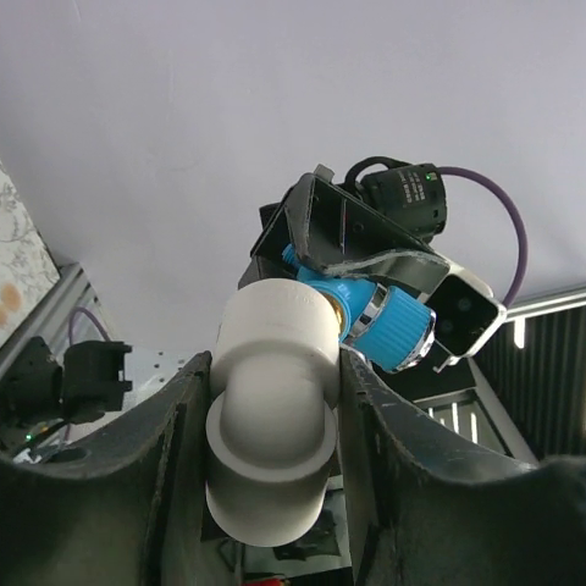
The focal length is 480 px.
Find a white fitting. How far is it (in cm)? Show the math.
Location: (276, 359)
Edges: (266, 546), (279, 279)
Span in pixels = √((279 - 266)² + (546 - 279)²) = 267 px
Actual span ≈ 7.3 cm
Depth = focal length · actual span / span in pixels = 480 · 7.3 / 267 = 13.1 cm
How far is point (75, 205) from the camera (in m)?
0.78
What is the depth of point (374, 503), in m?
0.08
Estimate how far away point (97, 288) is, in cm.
86.6
